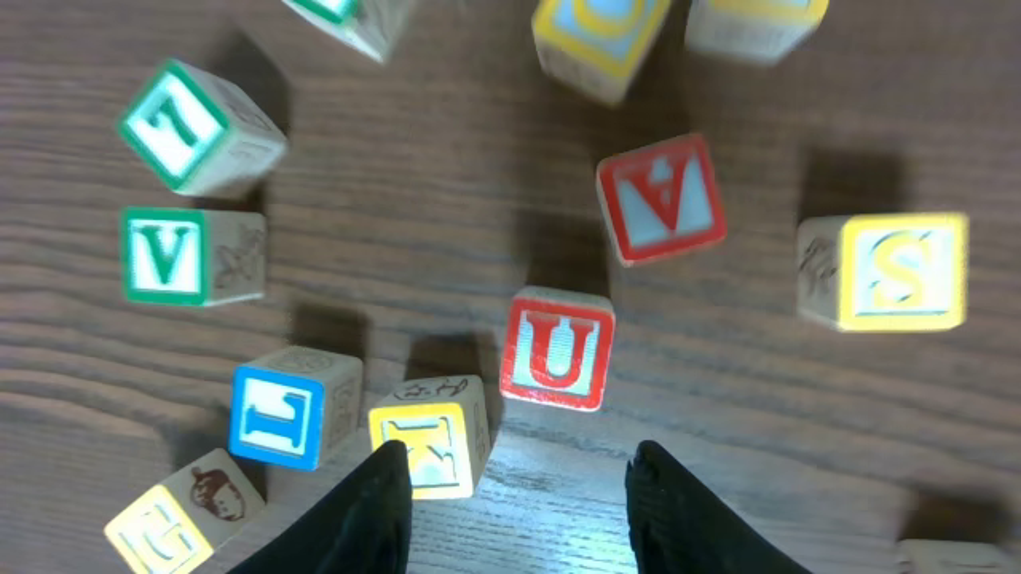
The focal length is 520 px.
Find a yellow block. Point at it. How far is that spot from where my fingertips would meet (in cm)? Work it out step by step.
Where the fingertips would meet: at (509, 470), depth ≈ 9.5 cm
Yellow block: at (423, 424), depth ≈ 15.6 cm
Forward = object depth - fingertip depth = 15.6 - 9.5 = 6.1 cm
Right of the fingertips ≈ -2.6 cm
Down from the fingertips ≈ 0.8 cm
Distance = sqrt(forward^2 + right^2 + down^2) = sqrt(6.1^2 + (-2.6)^2 + 0.8^2) = 6.7 cm
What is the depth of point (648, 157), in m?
0.139
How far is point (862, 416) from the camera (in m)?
0.168
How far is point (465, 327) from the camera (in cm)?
18.2
